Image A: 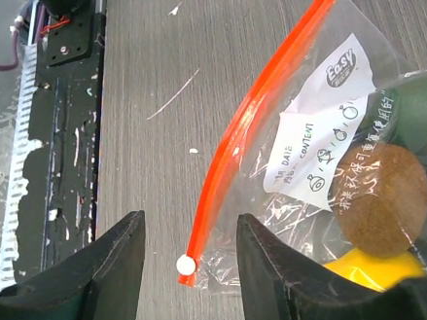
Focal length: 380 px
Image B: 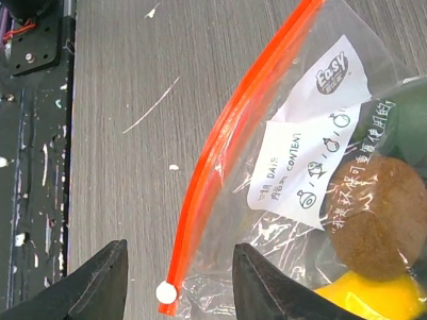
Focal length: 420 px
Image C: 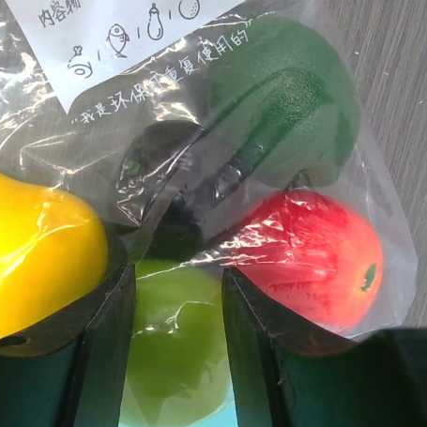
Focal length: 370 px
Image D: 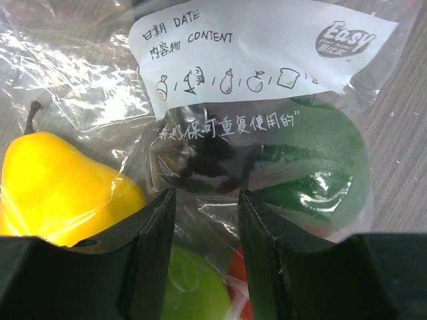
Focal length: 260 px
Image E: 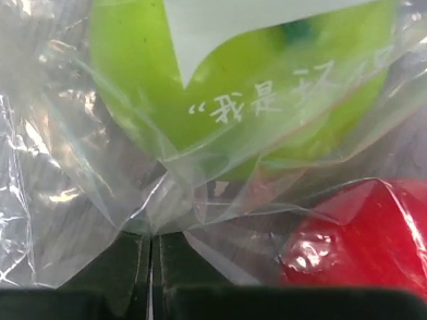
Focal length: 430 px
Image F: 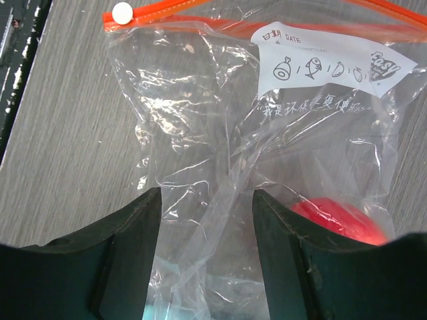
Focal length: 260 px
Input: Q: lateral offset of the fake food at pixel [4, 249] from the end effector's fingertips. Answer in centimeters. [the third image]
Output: Left: 6.0 centimeters.
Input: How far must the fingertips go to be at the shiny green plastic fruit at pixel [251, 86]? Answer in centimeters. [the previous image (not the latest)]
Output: Approximately 5.9 centimeters.
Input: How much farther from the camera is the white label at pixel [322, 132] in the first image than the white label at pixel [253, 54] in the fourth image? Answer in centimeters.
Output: 11.2 centimeters.
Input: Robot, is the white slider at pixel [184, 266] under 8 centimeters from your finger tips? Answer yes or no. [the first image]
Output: No.
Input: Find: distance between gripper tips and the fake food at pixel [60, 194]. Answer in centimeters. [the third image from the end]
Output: Approximately 7.6 centimeters.
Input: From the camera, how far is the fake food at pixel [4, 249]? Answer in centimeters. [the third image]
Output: Approximately 12.8 centimeters.
